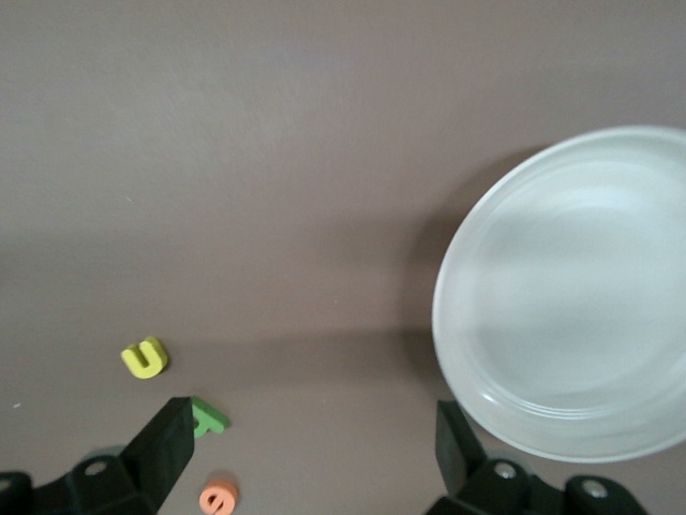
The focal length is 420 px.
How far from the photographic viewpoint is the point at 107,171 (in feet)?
0.833

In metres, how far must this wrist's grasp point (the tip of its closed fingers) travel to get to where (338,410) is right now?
0.126

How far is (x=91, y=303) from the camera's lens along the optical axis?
0.272 meters

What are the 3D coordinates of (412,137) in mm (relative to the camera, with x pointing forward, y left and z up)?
(242, -39, 71)

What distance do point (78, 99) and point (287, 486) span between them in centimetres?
29.0

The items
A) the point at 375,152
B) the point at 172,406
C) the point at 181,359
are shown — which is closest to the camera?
the point at 172,406

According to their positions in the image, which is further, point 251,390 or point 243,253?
point 251,390

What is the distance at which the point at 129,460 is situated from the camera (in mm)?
113

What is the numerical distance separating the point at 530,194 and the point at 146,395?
0.282m

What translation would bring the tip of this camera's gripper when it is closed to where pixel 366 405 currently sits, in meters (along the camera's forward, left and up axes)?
(0.117, -0.025, -0.039)

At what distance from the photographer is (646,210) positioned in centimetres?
24.1

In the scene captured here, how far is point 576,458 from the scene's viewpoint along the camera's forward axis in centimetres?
25.5

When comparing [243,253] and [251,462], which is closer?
[243,253]

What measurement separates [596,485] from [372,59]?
0.724 ft

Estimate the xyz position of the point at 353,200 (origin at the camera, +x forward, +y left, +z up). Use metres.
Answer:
(0.252, -0.005, 0.036)

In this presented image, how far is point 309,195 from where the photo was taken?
0.827 ft

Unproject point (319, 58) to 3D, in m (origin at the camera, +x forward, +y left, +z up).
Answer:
(0.236, 0.015, 0.114)

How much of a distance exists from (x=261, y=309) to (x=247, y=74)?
143mm

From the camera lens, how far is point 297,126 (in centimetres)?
24.4

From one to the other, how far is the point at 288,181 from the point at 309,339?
0.102 meters

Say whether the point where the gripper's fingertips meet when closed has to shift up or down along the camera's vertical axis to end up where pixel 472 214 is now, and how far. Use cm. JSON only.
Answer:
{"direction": "up", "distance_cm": 8.4}

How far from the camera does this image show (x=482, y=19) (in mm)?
228

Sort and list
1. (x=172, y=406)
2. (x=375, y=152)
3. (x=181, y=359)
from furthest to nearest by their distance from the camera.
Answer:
(x=181, y=359)
(x=375, y=152)
(x=172, y=406)

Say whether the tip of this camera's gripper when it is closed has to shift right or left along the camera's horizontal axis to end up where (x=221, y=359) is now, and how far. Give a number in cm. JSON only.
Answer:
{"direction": "left", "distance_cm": 7.3}

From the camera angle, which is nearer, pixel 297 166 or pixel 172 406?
pixel 172 406

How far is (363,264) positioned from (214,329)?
10.8cm

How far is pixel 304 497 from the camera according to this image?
299 mm
